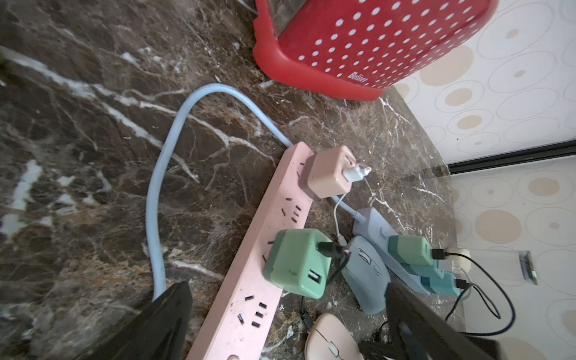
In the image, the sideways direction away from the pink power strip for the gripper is right.
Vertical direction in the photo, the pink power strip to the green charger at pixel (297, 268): up.
